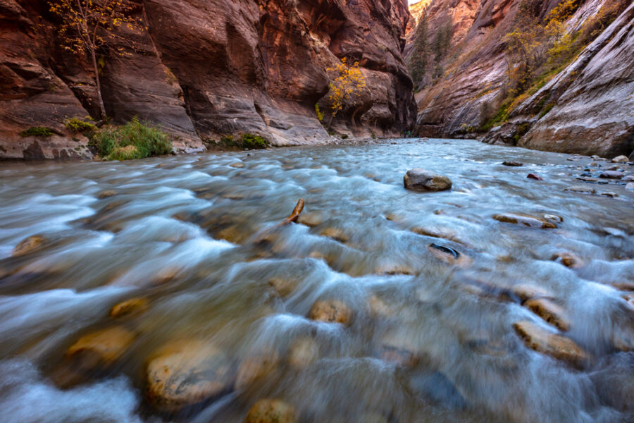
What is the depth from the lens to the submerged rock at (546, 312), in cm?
113.7
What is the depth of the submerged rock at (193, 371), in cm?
88.2
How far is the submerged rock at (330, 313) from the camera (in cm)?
122.4
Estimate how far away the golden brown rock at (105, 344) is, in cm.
100.2
